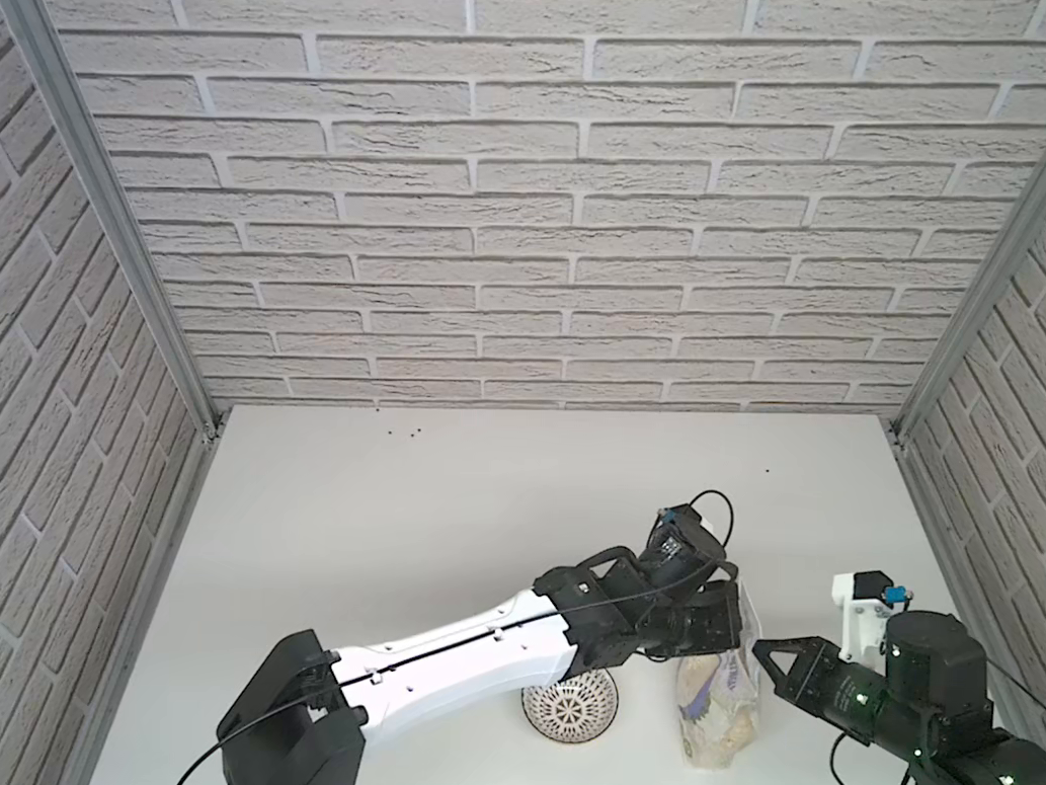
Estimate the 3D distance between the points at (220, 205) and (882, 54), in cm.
82.6
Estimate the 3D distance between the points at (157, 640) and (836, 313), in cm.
107.2
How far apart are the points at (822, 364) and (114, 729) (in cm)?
113.7
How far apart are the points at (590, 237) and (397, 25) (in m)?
0.345
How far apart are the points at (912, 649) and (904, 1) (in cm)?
69.6
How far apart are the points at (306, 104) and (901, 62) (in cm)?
69.1
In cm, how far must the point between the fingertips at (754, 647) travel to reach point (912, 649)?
21.0
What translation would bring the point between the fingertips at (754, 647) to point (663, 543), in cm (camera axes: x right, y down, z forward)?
-12.6, -11.9, -16.1
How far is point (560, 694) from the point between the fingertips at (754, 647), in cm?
26.0
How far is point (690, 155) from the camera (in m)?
0.913
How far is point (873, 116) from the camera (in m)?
0.884
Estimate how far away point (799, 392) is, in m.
1.214
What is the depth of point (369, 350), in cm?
115.2
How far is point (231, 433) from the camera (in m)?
1.233
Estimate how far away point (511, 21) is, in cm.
80.2
